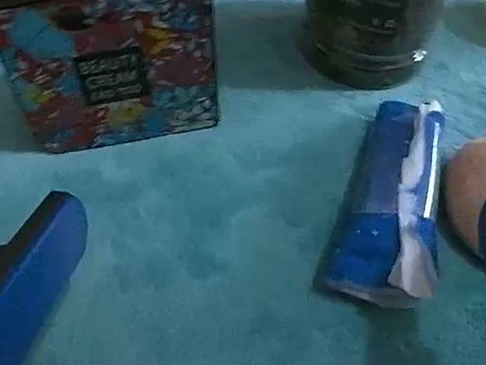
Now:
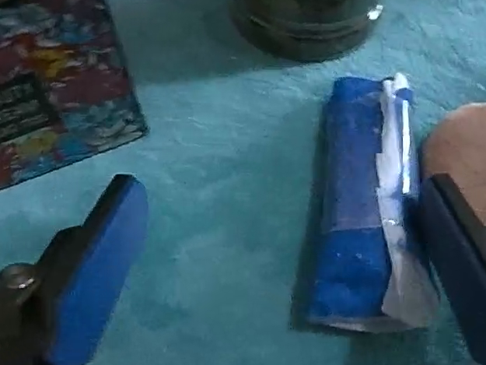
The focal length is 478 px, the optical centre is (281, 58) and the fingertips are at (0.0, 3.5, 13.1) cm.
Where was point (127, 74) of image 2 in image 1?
[214, 65]
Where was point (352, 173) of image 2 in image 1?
[381, 171]
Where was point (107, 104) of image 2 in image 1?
[191, 89]
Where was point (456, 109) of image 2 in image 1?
[479, 139]
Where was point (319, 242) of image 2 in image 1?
[347, 223]
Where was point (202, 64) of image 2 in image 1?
[269, 77]
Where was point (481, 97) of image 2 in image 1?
out of view
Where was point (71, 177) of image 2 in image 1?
[144, 151]
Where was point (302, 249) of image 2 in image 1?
[333, 229]
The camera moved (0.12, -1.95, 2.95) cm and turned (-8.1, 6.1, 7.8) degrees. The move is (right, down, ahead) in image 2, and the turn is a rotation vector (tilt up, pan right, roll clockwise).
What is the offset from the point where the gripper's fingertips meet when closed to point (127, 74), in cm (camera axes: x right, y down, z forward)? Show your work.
Match in image 1: (214, 65)
Lens distortion: small
With the camera's turn undone = (214, 65) rotated by (8.1, -6.1, -7.8) degrees = (158, 10)
Shift in y = 10 - 74 = -64 px
Pixels from centre = 10 - 58 = -48 px
Depth = (focal length · move down - pixels from centre · move ahead) / shift = (478 · (-1.95) - (-48) · 2.95) / (-64) = (-932.1 - (-141.6)) / (-64) = -790.5 / (-64) = 12.4 cm
Right of the camera = (x - centre x) · depth / focal length = (127 - 281) · 12.4 / 478 = -4.0 cm
Down from the camera = (y - centre y) · depth / focal length = (74 - 58) · 12.4 / 478 = 0.4 cm
From the fingertips = (right, down, depth) - fingertips = (-4.0, 0.4, 12.4) - (0.0, 3.5, 13.1) = (-4.0, -3.1, -0.7) cm
Between the fingers? no
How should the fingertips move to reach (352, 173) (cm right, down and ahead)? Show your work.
Match in image 1: (381, 171)
Lens distortion: small
With the camera's turn undone = (381, 171) rotated by (8.1, -6.1, -7.8) degrees = (337, 90)
Shift in y = 90 - 173 = -83 px
Pixels from centre = 90 - 58 = 32 px
Depth = (focal length · move down - pixels from centre · move ahead) / shift = (478 · (-1.95) - 32 · 2.95) / (-83) = (-932.1 - 94.4) / (-83) = -1026.5 / (-83) = 12.4 cm
Right of the camera = (x - centre x) · depth / focal length = (352 - 281) · 12.4 / 478 = 1.8 cm
Down from the camera = (y - centre y) · depth / focal length = (173 - 58) · 12.4 / 478 = 3.0 cm
From the fingertips = (right, down, depth) - fingertips = (1.8, 3.0, 12.4) - (0.0, 3.5, 13.1) = (1.8, -0.5, -0.7) cm
Between the fingers? yes
